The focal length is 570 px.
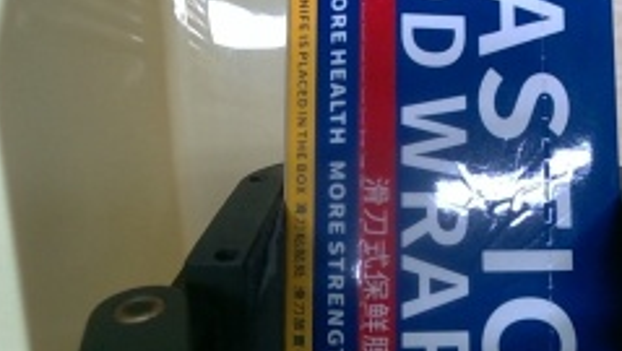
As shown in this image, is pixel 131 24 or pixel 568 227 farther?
pixel 131 24

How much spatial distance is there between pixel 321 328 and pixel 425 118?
1.43 inches

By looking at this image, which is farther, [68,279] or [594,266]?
[68,279]

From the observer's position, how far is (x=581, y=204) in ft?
0.282

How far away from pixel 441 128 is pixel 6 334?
126 mm

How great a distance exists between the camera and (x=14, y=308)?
153 millimetres

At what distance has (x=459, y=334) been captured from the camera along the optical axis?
8.4cm

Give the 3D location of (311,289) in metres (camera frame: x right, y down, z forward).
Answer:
(0.000, 0.017, 0.087)

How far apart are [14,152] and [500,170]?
126mm

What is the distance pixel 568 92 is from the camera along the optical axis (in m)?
0.088

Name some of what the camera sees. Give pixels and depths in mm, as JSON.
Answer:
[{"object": "box", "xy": [472, 118], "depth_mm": 88}]

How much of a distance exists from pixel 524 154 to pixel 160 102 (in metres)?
0.225

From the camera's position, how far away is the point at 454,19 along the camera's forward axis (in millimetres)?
89

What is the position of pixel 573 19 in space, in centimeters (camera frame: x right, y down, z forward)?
(4.4, -2.6, 8.9)

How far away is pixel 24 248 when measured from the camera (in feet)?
0.511

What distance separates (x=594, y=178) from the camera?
0.087 meters

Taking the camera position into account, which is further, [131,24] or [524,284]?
[131,24]

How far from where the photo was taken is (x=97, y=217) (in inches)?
7.95
